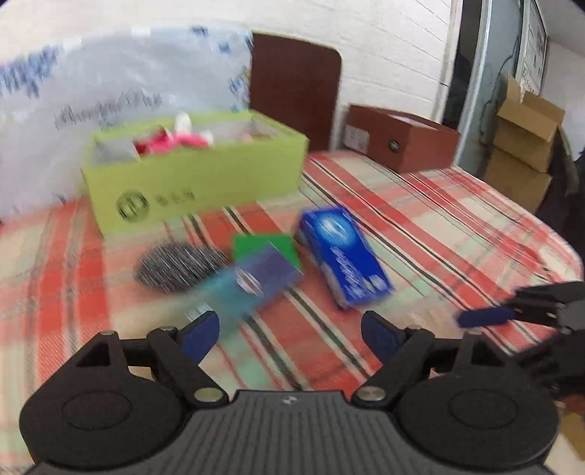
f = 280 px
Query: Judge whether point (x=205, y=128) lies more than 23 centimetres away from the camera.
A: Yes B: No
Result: A
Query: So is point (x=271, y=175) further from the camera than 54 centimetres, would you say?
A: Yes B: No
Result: B
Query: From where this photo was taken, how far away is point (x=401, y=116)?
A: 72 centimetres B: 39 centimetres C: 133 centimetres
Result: A
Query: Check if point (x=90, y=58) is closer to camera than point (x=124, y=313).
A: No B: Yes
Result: A
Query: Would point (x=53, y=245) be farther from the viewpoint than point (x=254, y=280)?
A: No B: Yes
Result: B
